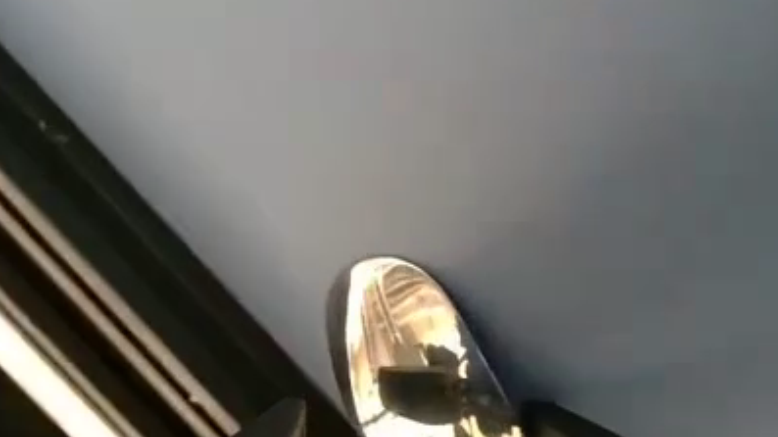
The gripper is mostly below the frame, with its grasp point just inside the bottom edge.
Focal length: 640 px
<question>How far apart are the fingertips and the shiny silver spoon at 432,410?</question>
<answer>0.6 centimeters away.</answer>
